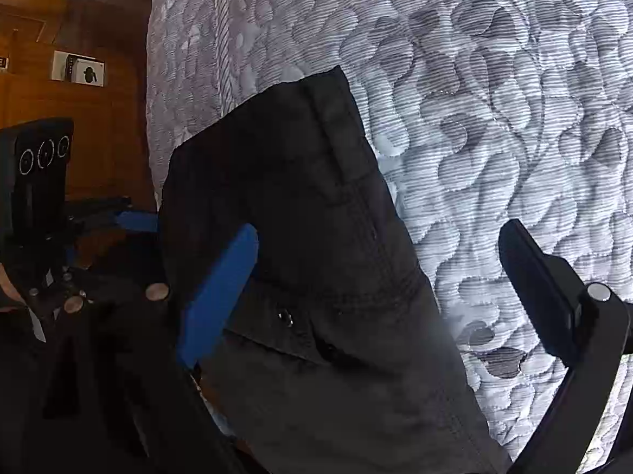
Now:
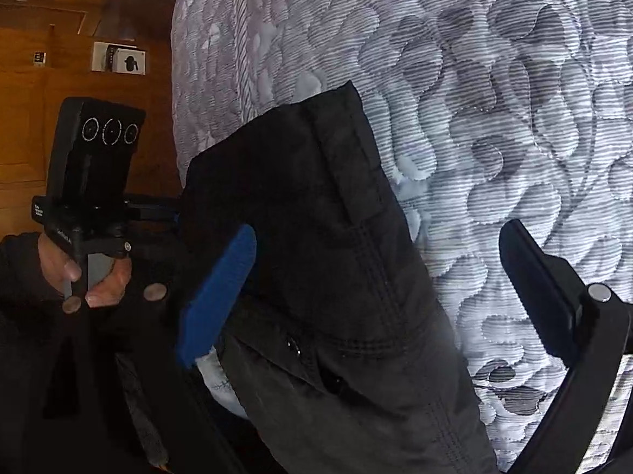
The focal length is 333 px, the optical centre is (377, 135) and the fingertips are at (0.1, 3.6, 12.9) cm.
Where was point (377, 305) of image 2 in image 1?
[368, 258]
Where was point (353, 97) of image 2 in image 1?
[341, 79]
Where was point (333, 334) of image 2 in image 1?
[327, 292]
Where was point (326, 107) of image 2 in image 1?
[319, 85]
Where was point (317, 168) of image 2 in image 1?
[314, 136]
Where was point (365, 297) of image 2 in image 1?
[357, 250]
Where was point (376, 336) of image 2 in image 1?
[368, 289]
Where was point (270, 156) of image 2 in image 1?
[266, 127]
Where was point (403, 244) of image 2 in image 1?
[388, 205]
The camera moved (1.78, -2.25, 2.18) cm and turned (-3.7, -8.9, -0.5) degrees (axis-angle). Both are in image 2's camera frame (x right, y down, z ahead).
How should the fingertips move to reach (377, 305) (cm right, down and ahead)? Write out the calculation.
In image 1: (368, 258)
Lens distortion: too large to triangulate
Depth ≈ 11.7 cm
Right of the camera ≈ 0.0 cm
Down from the camera ≈ 6.6 cm
Offset = (right, down, depth) − fingertips = (0.0, 6.6, 11.7) − (0.1, 3.6, 12.9) = (-0.1, 3.0, -1.2) cm
Would closing now pinch that exact spot? no
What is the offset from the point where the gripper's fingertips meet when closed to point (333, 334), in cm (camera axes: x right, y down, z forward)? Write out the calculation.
In image 1: (327, 292)
Lens distortion: too large to triangulate
Depth ≈ 12.8 cm
Right of the camera ≈ -2.0 cm
Down from the camera ≈ 8.9 cm
Offset = (right, down, depth) − fingertips = (-2.0, 8.9, 12.8) − (0.1, 3.6, 12.9) = (-2.1, 5.3, -0.1) cm
Would closing now pinch that exact spot? no
